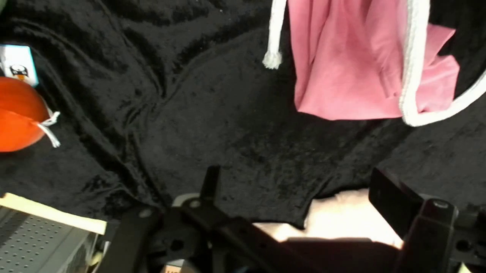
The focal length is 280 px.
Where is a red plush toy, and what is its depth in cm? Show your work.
Pixel: (27, 116)
Endpoints: (29, 85), (29, 145)
Size in pixels = 145 − 85 = 60 px
Actual size ≈ 6.2 cm
Depth = focal length × actual size / size in pixels = 280 × 6.2 / 60 = 28.9 cm
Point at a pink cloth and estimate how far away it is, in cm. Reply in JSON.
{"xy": [346, 32], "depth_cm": 25.3}
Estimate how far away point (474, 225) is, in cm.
11.0
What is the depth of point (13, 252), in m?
0.930
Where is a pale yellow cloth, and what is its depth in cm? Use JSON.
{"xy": [12, 201], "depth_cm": 37.4}
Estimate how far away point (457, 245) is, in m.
0.113
